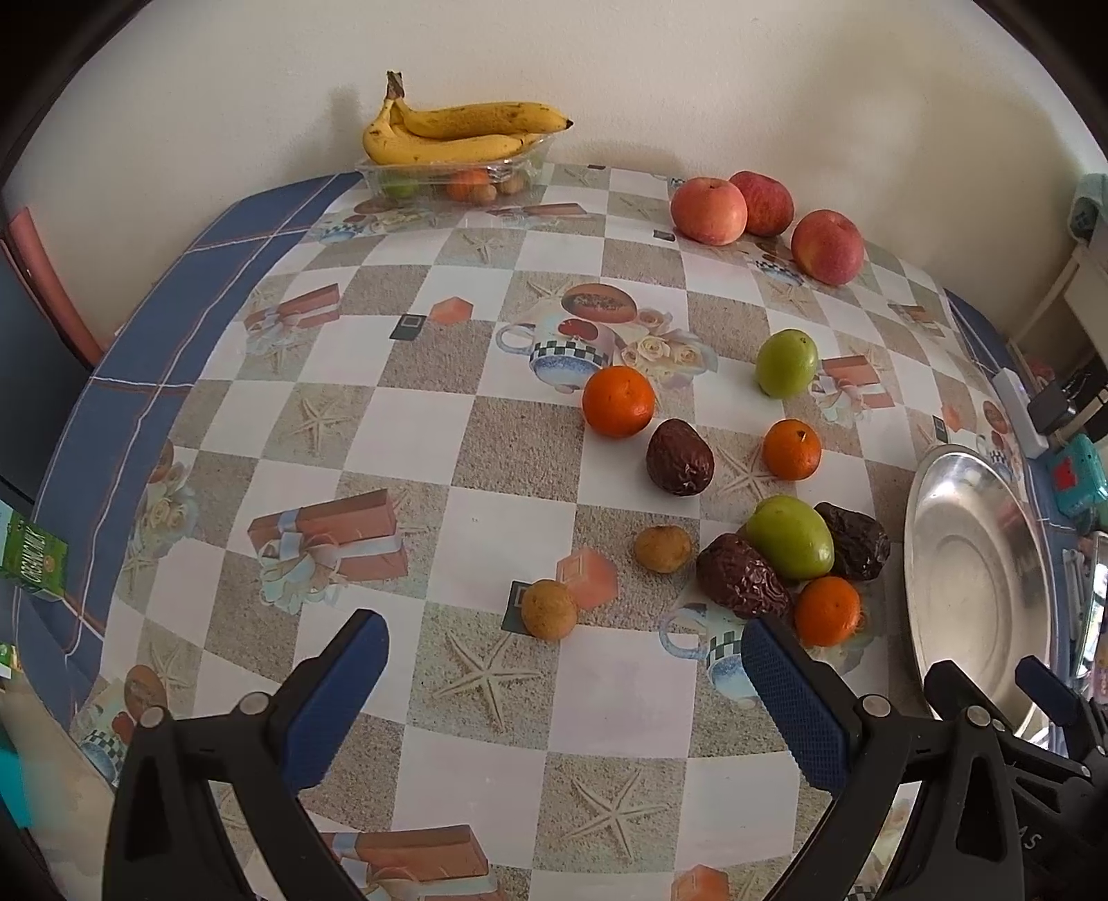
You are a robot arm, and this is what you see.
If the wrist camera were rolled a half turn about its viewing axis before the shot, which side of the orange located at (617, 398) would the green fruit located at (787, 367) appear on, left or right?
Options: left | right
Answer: left
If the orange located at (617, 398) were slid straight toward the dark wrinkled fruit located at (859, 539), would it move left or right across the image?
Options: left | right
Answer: right
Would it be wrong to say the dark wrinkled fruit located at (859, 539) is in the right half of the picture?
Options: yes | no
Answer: no
